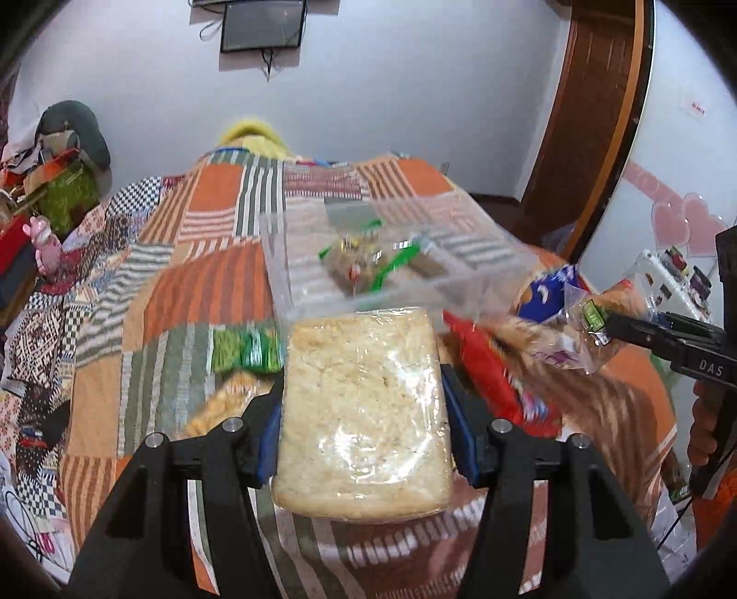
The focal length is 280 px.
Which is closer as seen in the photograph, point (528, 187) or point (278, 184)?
point (278, 184)

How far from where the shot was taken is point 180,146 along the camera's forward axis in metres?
1.10

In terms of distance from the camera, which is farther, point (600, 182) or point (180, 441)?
point (600, 182)

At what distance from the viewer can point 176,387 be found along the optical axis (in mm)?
194

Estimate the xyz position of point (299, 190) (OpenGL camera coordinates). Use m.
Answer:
(-0.150, 0.232, -0.571)

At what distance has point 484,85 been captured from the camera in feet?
4.49

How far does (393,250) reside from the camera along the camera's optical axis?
27.7cm

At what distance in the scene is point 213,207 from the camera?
1.696 feet

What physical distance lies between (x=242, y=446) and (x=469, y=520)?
14.8cm

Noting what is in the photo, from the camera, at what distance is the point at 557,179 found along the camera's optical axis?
1.68 m

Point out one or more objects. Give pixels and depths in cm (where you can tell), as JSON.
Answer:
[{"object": "green packet", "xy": [244, 350], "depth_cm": 21.7}, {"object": "red packet", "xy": [493, 378], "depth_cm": 16.5}, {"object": "clear plastic bin", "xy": [383, 258]}]

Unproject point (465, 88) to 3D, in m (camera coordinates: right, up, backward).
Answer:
(0.620, 1.339, -1.369)

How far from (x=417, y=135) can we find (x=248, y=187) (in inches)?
54.17

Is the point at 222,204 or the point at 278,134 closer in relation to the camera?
the point at 222,204

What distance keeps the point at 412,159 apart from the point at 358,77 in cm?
92.9

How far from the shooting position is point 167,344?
0.22 metres

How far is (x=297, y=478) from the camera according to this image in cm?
7.0

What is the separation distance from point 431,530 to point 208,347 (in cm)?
23.5
